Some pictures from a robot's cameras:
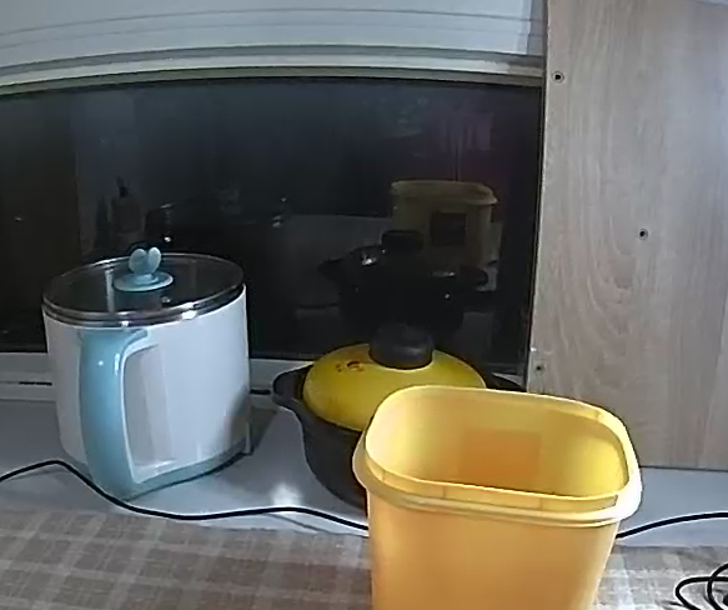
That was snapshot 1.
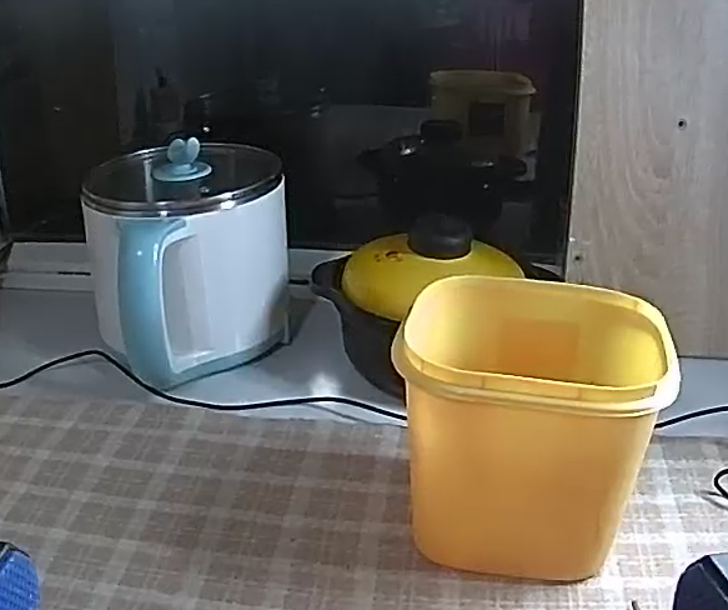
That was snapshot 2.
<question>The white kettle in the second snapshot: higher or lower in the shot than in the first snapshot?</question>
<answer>higher</answer>
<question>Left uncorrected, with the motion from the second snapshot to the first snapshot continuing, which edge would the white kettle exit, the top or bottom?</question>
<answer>bottom</answer>
